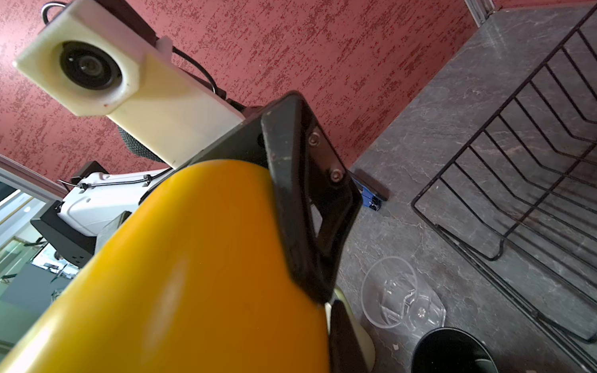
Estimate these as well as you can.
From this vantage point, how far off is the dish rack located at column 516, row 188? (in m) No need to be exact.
0.37 metres
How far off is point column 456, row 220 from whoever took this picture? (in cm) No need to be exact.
42 centimetres
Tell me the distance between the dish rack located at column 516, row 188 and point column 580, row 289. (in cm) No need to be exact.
14 centimetres
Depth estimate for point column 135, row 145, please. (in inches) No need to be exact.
7 inches
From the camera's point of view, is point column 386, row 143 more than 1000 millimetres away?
No
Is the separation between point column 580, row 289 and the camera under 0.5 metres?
Yes
